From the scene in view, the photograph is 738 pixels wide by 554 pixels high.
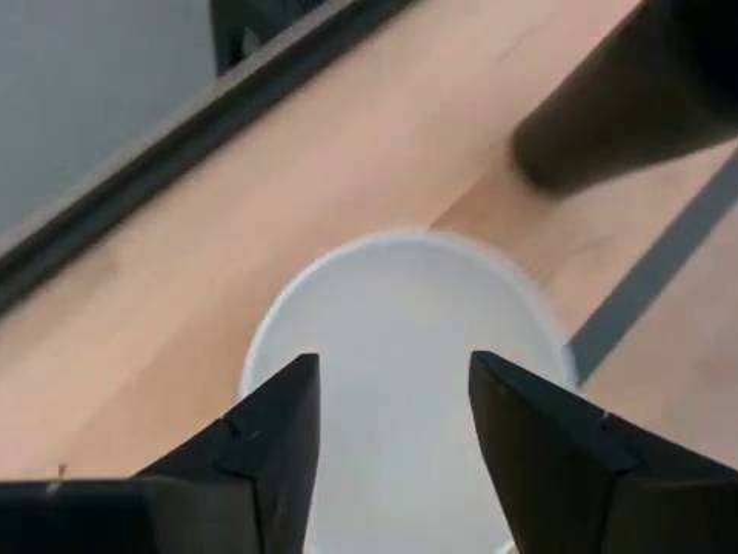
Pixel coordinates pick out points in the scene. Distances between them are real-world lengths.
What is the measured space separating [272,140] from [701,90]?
0.197 metres

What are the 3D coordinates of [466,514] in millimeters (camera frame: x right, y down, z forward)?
(53, 131, 274)

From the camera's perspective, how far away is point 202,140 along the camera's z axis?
0.816ft

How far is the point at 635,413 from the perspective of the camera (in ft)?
1.009

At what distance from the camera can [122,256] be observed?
0.808 ft

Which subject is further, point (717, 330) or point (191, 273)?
point (717, 330)

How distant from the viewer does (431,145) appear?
0.295 meters

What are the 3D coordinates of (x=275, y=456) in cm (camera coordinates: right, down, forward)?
(-1.3, 2.4, 6.6)

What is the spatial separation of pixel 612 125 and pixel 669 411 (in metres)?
0.185

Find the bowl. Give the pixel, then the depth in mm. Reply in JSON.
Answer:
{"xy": [403, 333], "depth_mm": 277}

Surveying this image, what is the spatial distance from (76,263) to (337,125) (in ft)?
0.513

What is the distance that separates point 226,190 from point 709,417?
1.067 ft

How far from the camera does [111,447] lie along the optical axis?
235mm

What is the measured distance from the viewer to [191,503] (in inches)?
1.58

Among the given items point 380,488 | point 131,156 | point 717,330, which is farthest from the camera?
point 717,330

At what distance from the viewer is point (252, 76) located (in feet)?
0.833

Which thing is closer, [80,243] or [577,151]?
[80,243]

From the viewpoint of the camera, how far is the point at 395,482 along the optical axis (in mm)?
267
